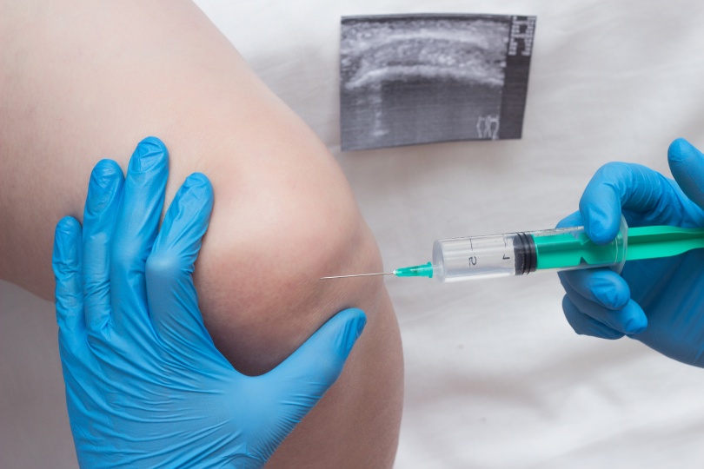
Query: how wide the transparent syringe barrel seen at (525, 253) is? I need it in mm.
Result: 16 millimetres
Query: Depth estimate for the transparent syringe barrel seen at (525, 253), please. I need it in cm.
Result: 39 centimetres
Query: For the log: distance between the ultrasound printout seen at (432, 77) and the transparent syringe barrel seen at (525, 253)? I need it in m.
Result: 0.16 metres
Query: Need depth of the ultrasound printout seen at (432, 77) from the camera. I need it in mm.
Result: 514 millimetres
